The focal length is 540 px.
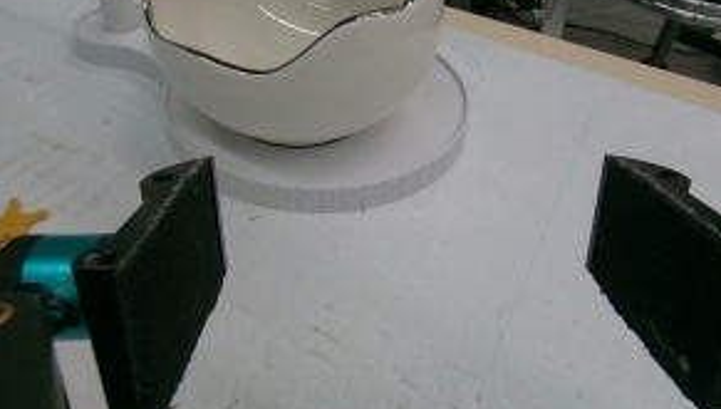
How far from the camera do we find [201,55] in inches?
8.32

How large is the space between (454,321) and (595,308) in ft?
0.20

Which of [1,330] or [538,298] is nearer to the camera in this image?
[1,330]

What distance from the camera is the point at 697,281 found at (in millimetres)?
82

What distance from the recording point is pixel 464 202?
0.26 metres

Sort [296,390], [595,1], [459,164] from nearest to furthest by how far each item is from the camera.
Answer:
[296,390]
[459,164]
[595,1]

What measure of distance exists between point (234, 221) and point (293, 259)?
0.04 meters

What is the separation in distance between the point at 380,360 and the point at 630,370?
0.10m

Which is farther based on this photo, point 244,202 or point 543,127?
point 543,127

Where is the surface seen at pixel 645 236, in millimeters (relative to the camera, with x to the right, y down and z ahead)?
(50, 6, 94)

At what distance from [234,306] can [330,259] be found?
4.5cm

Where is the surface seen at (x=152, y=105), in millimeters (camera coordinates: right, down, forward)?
(-117, -56, 306)

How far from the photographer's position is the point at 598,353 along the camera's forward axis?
206mm

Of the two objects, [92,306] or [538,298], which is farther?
[538,298]

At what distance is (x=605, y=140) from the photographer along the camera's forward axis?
0.31m

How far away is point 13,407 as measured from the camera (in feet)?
0.17

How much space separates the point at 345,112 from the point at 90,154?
13.9 cm

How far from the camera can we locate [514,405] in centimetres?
18.9

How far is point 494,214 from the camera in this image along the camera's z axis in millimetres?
258

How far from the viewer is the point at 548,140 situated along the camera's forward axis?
0.30 meters

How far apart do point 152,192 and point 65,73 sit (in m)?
0.28

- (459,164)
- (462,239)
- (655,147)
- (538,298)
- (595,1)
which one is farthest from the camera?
(595,1)

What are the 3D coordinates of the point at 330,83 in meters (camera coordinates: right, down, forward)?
(-0.012, -0.047, 0.211)
